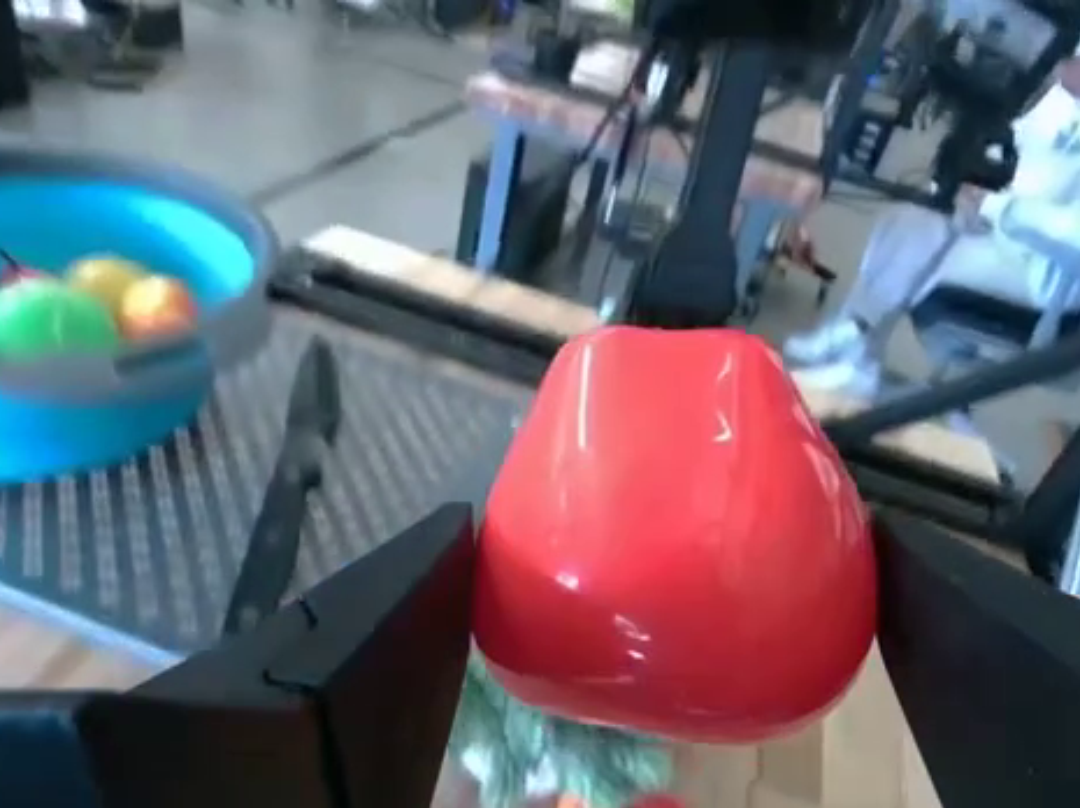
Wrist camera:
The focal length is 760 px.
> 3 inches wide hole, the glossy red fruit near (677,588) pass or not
Yep.
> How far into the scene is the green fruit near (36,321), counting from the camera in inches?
10.9 inches.
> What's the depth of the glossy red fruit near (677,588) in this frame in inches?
3.4 inches.
